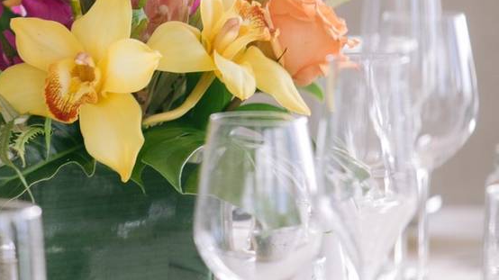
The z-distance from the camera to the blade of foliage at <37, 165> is 108.3 centimetres.
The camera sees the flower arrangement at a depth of 114.7 centimetres.
